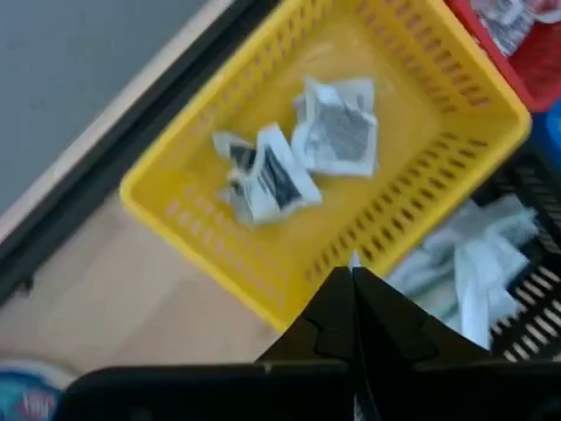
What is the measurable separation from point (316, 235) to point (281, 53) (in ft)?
0.332

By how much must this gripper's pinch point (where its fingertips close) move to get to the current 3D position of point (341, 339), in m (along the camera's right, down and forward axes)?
(-0.009, 0.002, -0.044)

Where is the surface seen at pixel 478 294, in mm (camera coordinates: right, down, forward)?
(110, 46, 200)

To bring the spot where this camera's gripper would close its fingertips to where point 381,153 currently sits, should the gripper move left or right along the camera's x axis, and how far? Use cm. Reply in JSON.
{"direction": "right", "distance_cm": 3.8}

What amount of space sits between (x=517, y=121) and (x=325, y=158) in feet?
0.305

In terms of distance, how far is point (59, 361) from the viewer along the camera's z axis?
243 millimetres

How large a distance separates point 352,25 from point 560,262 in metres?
0.187

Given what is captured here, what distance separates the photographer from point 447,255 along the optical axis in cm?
20.7

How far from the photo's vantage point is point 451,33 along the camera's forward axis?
0.154 meters

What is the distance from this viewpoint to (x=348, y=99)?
195 mm

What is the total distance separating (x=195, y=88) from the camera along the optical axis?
7.58 inches

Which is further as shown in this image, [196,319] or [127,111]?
[196,319]

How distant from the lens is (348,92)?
0.640 ft

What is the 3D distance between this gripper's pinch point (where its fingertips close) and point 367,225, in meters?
0.101

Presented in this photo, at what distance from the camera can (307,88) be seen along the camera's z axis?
19.5cm

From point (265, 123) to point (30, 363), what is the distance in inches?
7.93

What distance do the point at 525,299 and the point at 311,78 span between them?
0.612 ft

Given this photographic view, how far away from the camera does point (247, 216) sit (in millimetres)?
213

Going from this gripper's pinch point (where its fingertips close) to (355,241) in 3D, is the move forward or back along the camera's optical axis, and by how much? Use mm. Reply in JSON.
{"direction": "forward", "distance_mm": 94}

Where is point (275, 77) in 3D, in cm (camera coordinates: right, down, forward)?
(-0.2, -7.0, 20.1)

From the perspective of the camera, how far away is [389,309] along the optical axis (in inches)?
2.95

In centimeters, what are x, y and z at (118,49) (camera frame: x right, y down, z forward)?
(-8.1, -8.1, 19.8)

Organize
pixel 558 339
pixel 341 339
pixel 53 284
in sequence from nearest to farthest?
pixel 341 339, pixel 558 339, pixel 53 284

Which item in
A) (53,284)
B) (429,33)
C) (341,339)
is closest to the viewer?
(341,339)

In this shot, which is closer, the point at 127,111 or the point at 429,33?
the point at 429,33

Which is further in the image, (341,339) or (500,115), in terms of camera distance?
(500,115)

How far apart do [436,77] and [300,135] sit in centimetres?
7.5
